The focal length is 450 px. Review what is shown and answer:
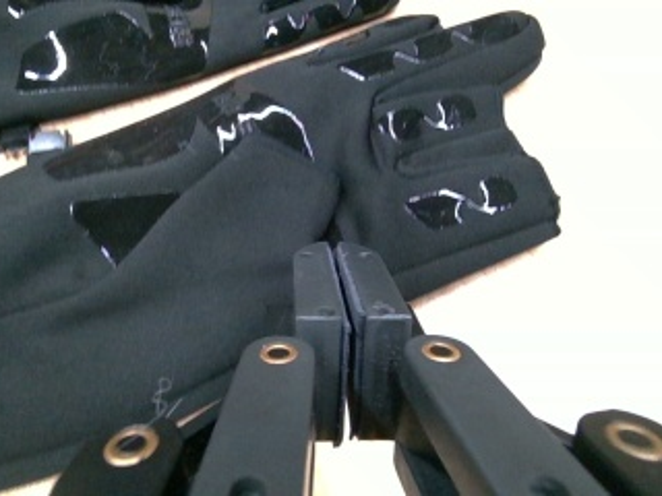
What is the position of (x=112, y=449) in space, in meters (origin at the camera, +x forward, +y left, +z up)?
(0.052, 0.026, -0.024)

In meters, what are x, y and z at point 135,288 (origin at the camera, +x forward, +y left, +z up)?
(0.137, 0.062, -0.013)

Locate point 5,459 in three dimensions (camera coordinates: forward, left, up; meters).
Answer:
(0.108, 0.083, -0.054)

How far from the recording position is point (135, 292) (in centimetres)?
13.7

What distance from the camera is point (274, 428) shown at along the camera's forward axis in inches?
2.07

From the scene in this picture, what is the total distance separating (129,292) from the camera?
136 millimetres

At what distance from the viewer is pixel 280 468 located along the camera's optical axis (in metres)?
0.05

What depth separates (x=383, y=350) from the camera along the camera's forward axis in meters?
0.07

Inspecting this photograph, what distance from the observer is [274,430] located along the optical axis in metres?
0.05

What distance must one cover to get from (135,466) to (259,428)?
0.01 meters

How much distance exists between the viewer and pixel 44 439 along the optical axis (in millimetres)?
112

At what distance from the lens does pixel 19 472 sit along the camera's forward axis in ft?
0.35

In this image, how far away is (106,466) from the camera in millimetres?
50
